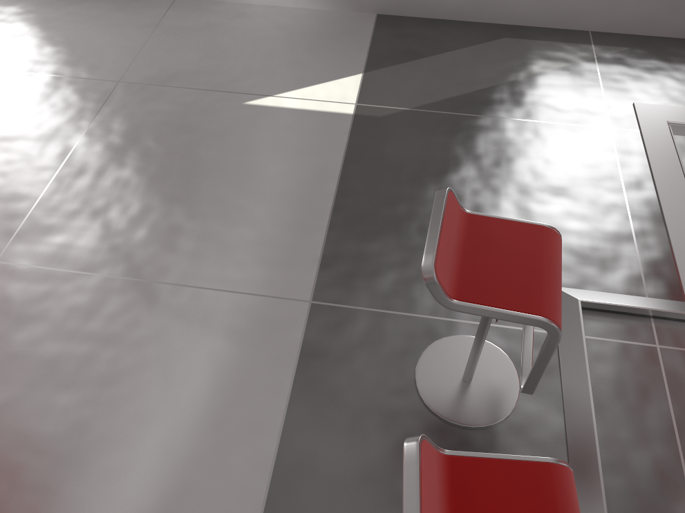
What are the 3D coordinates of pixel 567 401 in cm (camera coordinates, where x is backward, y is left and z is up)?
(-240, -88, -57)

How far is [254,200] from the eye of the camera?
315 centimetres

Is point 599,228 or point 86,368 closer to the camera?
point 86,368

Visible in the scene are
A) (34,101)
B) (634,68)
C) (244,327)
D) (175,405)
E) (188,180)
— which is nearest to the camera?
(175,405)

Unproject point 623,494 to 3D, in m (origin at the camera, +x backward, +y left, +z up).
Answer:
(-2.19, -1.00, -0.85)

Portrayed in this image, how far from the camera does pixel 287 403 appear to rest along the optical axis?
2406mm

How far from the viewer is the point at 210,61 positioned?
157 inches

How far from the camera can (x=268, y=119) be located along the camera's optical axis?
359 centimetres

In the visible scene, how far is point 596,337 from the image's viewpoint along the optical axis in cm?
262

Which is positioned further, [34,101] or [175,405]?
[34,101]

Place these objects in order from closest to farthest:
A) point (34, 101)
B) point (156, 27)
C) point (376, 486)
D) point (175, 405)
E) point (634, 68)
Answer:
point (376, 486) < point (175, 405) < point (34, 101) < point (634, 68) < point (156, 27)

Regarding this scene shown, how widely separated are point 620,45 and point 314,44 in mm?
2062

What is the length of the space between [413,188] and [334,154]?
50cm

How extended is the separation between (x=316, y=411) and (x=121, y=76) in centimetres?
263

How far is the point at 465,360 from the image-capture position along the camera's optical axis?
8.29 feet

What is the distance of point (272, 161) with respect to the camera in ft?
11.0

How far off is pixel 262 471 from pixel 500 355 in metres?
1.06

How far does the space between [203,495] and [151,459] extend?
25 centimetres

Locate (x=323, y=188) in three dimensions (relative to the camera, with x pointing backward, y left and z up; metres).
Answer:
(-3.21, 0.10, 0.36)

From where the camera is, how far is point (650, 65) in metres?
4.00

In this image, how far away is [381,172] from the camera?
3.30 m

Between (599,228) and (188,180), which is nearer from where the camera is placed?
(599,228)

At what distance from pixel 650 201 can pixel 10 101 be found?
369 cm
